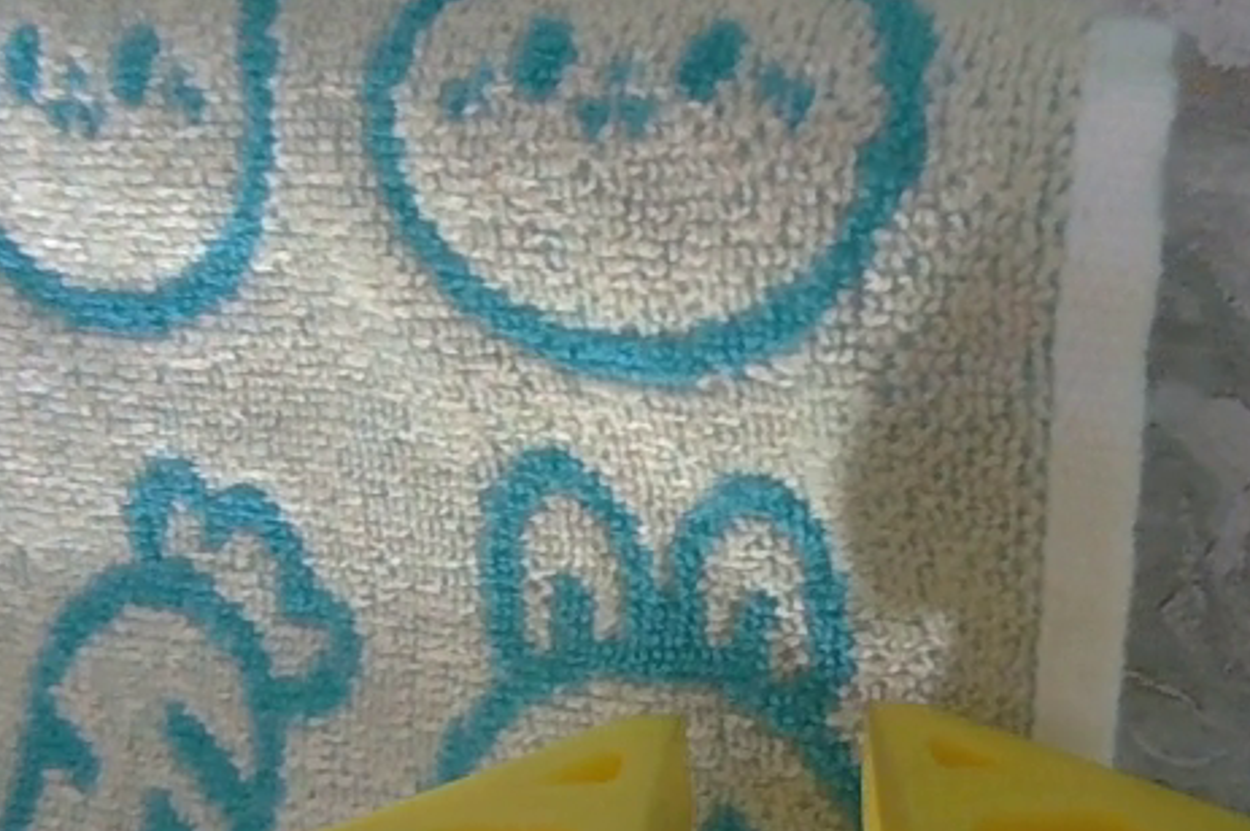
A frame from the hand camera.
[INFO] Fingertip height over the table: 2.0 cm
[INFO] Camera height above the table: 10.8 cm
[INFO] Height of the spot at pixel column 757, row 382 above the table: 1.8 cm
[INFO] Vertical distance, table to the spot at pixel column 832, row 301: 1.9 cm
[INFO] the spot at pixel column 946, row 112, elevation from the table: 1.9 cm
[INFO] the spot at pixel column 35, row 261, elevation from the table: 2.0 cm
